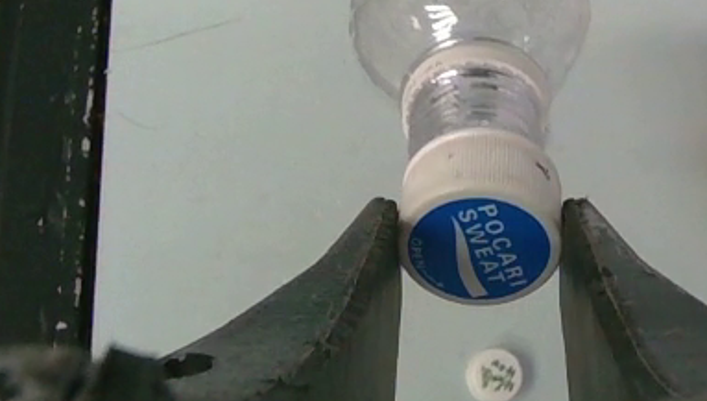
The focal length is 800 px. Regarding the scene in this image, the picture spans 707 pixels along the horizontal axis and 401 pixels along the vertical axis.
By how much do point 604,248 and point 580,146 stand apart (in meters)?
0.40

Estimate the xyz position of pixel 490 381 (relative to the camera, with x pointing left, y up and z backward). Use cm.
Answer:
(-7.7, -9.9, -44.2)

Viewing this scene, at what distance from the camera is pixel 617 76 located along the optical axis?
511 mm

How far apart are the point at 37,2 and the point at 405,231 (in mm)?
403

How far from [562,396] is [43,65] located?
0.34m

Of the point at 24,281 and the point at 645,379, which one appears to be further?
the point at 24,281

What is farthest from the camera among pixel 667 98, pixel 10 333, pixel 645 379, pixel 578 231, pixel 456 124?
pixel 667 98

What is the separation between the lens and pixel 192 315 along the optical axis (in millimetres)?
444

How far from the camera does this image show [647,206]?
49.0 cm

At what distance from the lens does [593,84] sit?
507mm

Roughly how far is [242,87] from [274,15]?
0.05m

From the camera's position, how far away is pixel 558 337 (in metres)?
0.46

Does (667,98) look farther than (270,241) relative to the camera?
Yes

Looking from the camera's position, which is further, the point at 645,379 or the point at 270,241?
the point at 270,241

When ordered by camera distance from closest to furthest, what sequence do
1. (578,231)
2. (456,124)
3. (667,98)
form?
(578,231)
(456,124)
(667,98)

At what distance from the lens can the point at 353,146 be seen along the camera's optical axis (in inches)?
18.77

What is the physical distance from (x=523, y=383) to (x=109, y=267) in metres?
0.23

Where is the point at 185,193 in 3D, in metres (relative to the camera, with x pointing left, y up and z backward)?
(0.089, 0.005, -0.459)

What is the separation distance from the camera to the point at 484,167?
132 millimetres

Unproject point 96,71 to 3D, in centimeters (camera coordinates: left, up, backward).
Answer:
(14.2, 7.4, -47.1)

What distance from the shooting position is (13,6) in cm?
47.1

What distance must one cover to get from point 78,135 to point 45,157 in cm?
2.0

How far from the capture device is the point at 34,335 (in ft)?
1.42
